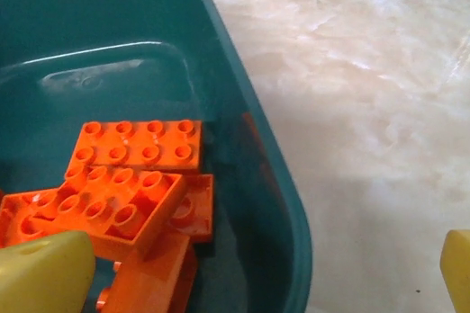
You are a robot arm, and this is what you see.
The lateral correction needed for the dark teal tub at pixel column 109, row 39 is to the left.
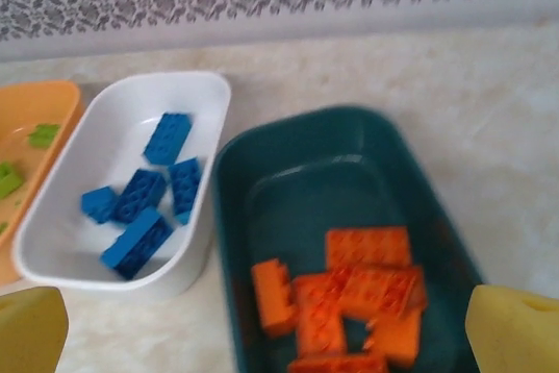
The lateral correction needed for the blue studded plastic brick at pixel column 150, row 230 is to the left.
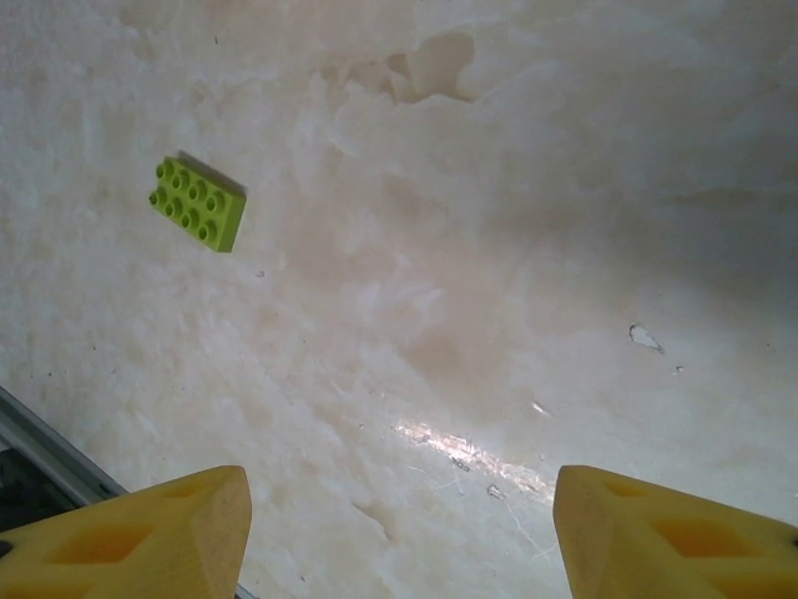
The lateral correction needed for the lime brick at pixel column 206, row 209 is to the left.
